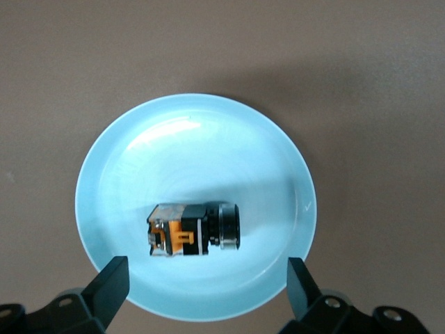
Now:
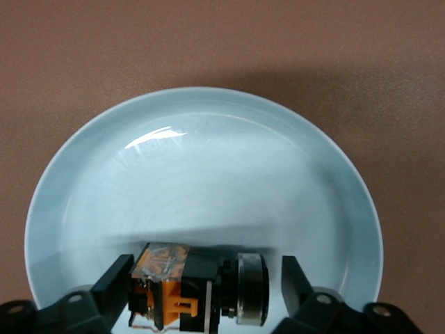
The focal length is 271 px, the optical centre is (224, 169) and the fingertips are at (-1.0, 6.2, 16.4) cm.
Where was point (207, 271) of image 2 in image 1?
[198, 214]
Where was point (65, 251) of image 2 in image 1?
[101, 215]
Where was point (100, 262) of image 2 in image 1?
[125, 223]
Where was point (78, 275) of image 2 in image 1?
[112, 232]
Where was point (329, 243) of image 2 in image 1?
[281, 194]
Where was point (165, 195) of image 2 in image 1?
[166, 170]
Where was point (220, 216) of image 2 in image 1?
[206, 180]
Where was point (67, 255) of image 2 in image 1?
[103, 218]
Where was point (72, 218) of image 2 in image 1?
[103, 193]
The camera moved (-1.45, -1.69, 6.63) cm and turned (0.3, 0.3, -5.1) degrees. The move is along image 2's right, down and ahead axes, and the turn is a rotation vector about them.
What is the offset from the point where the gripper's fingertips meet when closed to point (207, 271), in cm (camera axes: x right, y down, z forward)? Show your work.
In image 1: (198, 214)
Lens distortion: small
Corrected for the turn = (198, 214) rotated by (-0.3, -0.3, 5.1) degrees = (193, 213)
Parallax in y = 213 - 271 = -58 px
Pixels from centre = 213 - 169 = 44 px
Depth = (focal length × move down - pixels from centre × move ahead) / parallax = (271 × (-1.69) - 44 × 6.63) / (-58) = (-457.99 - 291.72) / (-58) = -749.71 / (-58) = 12.9 cm
Right of the camera = (x - centre x) × depth / focal length = (207 - 224) × 12.9 / 271 = -0.8 cm
Down from the camera = (y - centre y) × depth / focal length = (271 - 169) × 12.9 / 271 = 4.9 cm
Offset = (right, down, depth) - fingertips = (-0.8, 4.9, 12.9) - (-1.0, 6.2, 16.4) = (0.2, -1.3, -3.5) cm
Between the fingers? maybe
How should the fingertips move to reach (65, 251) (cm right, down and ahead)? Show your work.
In image 1: (101, 215)
Lens distortion: small
Corrected for the turn = (101, 215) rotated by (-0.3, -0.3, 5.1) degrees = (96, 205)
Parallax in y = 205 - 251 = -46 px
Pixels from centre = 205 - 169 = 36 px
Depth = (focal length × move down - pixels from centre × move ahead) / parallax = (271 × (-1.69) - 36 × 6.63) / (-46) = (-457.99 - 238.68) / (-46) = -696.67 / (-46) = 15.1 cm
Right of the camera ≈ -9.0 cm
Down from the camera ≈ 4.6 cm
Offset = (right, down, depth) - fingertips = (-9.0, 4.6, 15.1) - (-1.0, 6.2, 16.4) = (-8.0, -1.6, -1.3) cm
Between the fingers? no
